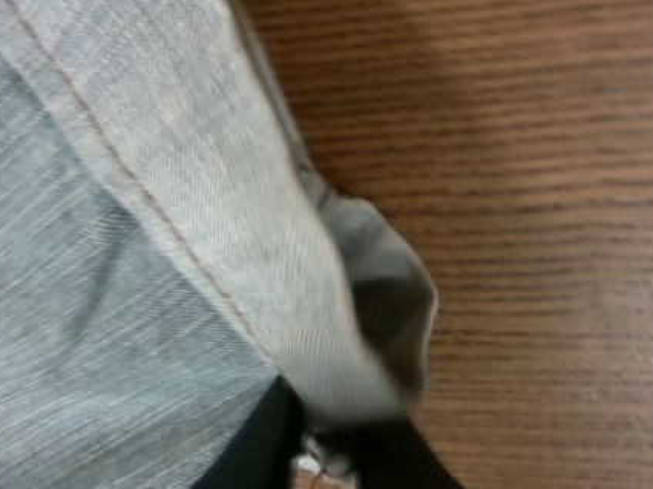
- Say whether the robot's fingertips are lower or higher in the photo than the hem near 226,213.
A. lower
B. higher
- A.
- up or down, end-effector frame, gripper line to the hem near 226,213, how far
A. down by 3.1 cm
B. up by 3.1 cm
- B.
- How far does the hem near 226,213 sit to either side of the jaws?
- left by 1.9 cm
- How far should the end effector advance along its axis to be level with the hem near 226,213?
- 1.5 cm
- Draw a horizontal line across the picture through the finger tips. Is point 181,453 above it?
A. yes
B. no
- B.
